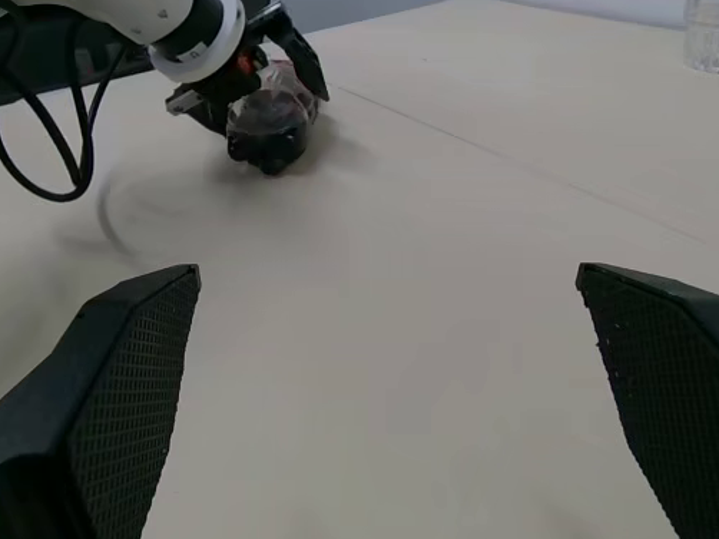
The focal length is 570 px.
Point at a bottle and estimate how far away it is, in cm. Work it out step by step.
Location: (268, 125)
Edges: (237, 161), (304, 87)
Size in pixels = √((304 − 237)² + (161 − 87)²) = 100 px
True size ≈ 7.6 cm
Depth = focal length × true size ÷ size in pixels = 570 × 7.6 ÷ 100 = 43.3 cm
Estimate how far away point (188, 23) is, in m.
0.334
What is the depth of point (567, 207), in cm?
35.5
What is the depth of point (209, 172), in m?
0.434
